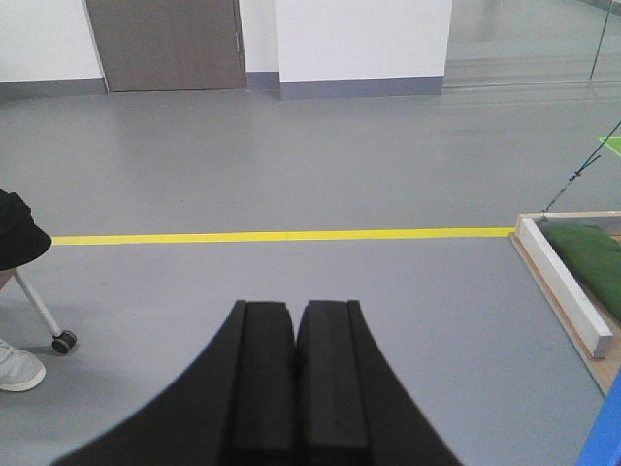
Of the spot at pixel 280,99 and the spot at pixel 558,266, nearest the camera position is the spot at pixel 558,266.
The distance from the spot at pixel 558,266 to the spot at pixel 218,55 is 2.35 m.
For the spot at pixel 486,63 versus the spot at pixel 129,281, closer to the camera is the spot at pixel 129,281.
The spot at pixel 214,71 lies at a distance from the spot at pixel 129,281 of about 1.89 m.
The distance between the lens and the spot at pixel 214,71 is 3.05 m.
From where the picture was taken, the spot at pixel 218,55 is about 3.00 m away.
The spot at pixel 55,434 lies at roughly 1.08 m from the camera.
